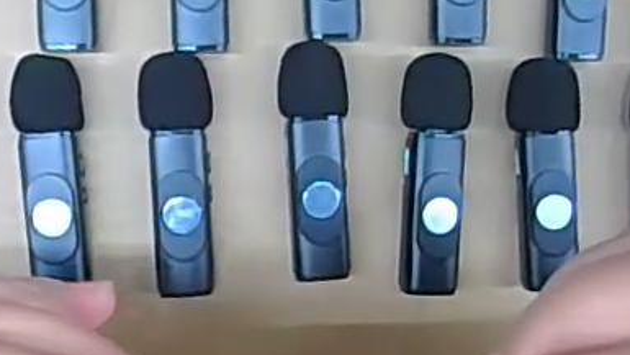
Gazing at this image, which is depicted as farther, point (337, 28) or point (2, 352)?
point (337, 28)

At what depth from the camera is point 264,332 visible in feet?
0.903

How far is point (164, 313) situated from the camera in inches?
10.71

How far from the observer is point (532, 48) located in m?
0.284

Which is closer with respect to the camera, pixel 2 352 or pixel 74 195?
pixel 2 352

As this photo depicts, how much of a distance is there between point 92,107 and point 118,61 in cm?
1.5

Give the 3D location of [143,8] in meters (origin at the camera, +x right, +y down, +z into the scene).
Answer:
(-0.048, -0.047, 0.275)

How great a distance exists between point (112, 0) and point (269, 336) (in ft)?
0.340

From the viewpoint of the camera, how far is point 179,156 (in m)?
0.263

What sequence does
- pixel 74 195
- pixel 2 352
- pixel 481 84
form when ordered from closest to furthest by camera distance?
pixel 2 352, pixel 74 195, pixel 481 84

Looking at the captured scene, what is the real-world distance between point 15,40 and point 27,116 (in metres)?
0.028

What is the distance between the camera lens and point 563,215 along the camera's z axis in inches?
10.59

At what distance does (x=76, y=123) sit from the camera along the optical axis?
263 millimetres

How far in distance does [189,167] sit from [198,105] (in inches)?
0.67

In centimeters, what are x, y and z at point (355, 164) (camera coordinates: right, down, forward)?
(1.2, -0.4, 28.2)

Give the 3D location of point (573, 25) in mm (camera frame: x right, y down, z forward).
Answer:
(72, -42, 276)

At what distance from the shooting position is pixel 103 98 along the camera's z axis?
0.895 feet

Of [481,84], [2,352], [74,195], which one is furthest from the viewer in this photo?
[481,84]

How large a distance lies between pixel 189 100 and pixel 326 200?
0.046m

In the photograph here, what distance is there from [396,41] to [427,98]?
0.073 feet

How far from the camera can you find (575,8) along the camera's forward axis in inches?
10.78

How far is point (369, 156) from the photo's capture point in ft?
0.925
